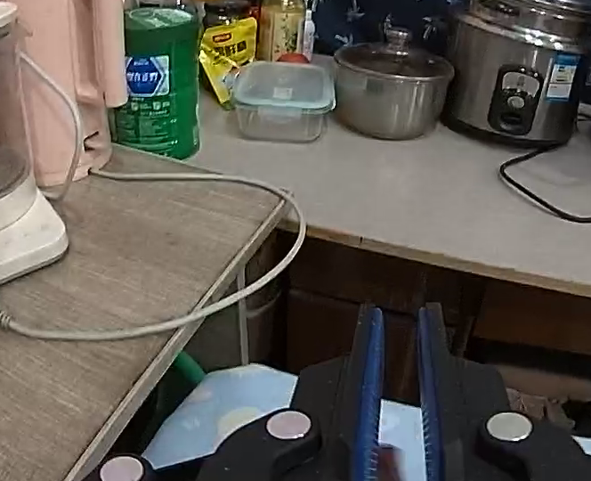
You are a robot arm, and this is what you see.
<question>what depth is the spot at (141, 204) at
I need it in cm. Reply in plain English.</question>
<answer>The spot at (141, 204) appears at a camera distance of 58.1 centimetres.</answer>
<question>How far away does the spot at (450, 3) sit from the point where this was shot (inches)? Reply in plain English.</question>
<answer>The spot at (450, 3) is at a depth of 38.8 inches.</answer>
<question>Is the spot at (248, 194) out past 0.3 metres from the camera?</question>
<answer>yes</answer>
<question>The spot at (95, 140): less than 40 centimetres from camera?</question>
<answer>no</answer>
